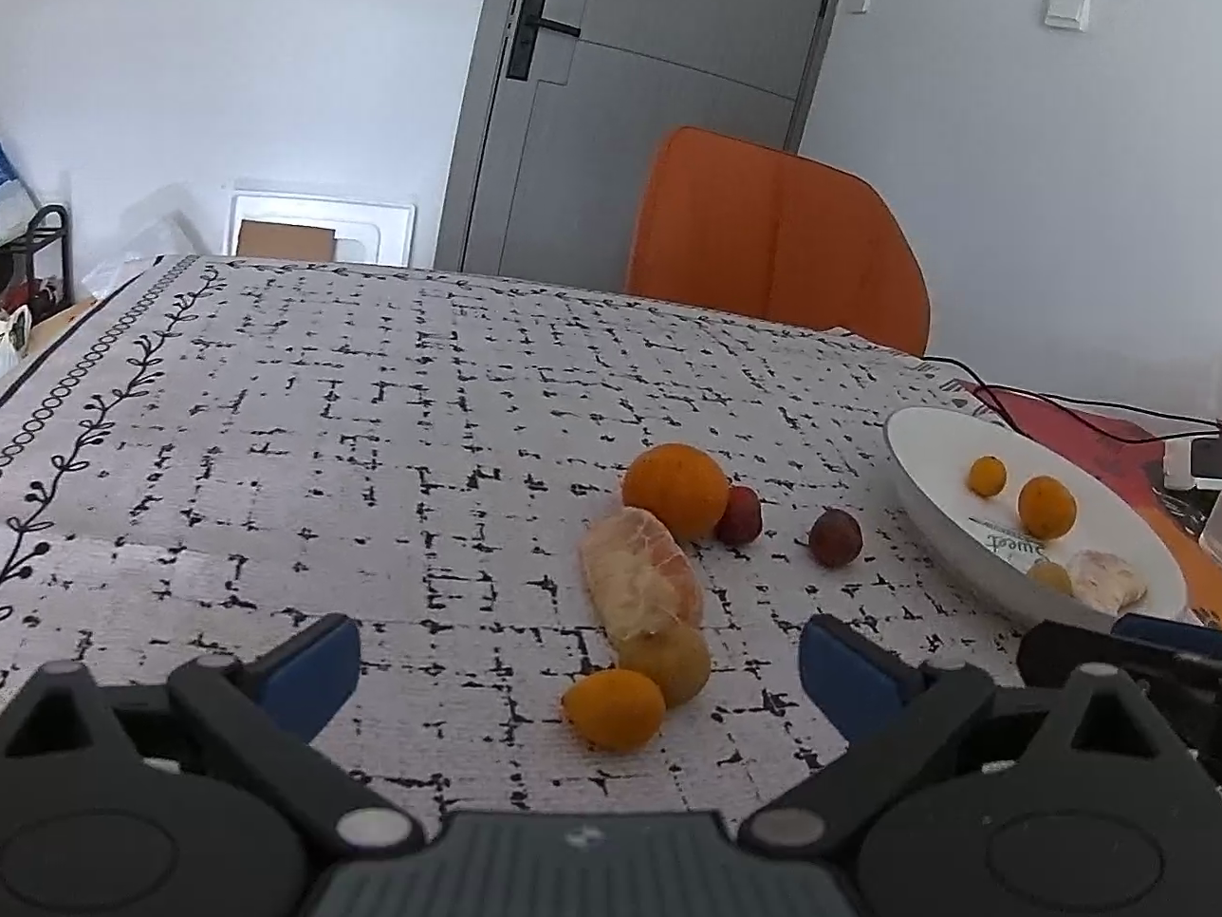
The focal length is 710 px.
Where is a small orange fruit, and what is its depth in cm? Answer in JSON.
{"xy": [614, 707], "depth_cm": 18.6}
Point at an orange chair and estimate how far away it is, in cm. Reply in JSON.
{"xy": [775, 242], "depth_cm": 89.1}
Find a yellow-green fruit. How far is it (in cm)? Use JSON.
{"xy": [668, 663], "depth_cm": 20.2}
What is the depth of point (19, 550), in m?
0.186
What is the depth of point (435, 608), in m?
0.228
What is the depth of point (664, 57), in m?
1.564
